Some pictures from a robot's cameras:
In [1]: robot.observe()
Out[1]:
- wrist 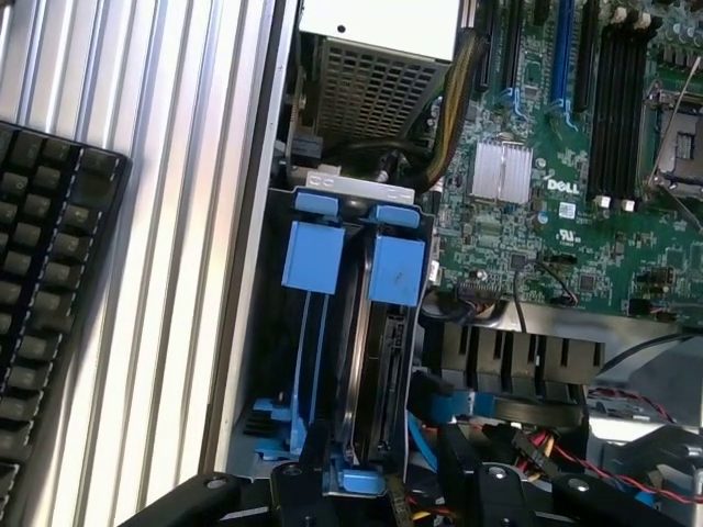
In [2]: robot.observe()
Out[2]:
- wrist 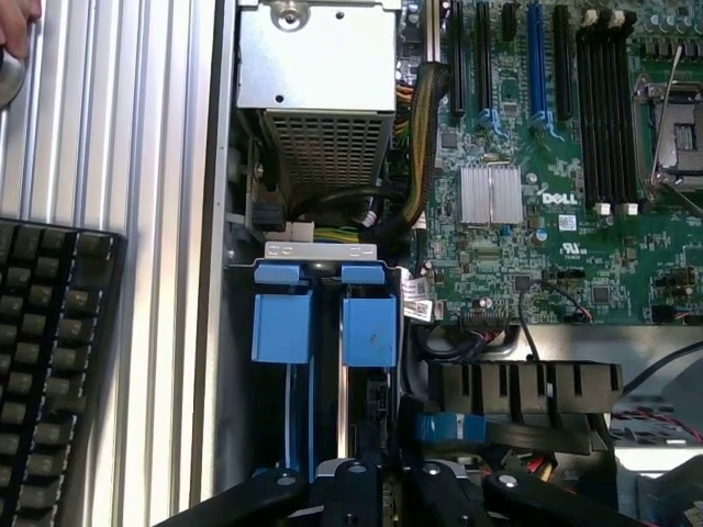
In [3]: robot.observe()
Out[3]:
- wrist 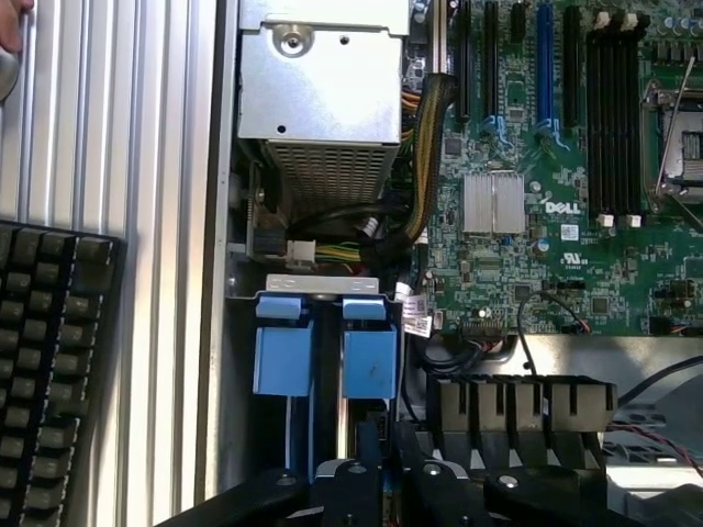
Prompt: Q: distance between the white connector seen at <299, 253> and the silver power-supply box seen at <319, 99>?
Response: 81 mm

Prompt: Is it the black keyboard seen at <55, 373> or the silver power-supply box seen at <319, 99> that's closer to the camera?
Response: the silver power-supply box

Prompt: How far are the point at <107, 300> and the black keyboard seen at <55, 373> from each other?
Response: 57 mm

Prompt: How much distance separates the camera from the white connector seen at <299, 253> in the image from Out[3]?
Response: 221 mm

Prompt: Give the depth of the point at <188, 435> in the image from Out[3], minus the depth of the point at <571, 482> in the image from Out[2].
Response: 100 mm

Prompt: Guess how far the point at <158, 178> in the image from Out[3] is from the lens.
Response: 328 mm

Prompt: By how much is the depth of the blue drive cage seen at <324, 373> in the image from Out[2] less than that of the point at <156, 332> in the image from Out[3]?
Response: 121 mm

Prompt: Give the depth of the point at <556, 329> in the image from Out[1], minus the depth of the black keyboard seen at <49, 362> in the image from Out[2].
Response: 52 mm

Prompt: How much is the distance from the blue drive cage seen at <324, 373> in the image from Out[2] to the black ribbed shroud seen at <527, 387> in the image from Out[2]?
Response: 109 mm

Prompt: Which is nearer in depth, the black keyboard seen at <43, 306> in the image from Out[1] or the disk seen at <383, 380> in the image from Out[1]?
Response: the disk

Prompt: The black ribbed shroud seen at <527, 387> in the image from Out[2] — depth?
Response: 226 mm

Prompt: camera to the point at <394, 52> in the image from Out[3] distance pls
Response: 166 mm

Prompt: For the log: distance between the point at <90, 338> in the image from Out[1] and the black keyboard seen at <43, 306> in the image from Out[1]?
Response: 44 mm

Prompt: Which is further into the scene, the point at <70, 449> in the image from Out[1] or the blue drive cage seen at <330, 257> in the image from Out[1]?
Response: the point at <70, 449> in the image from Out[1]

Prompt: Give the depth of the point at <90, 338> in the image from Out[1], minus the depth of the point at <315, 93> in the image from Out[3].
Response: 139 mm

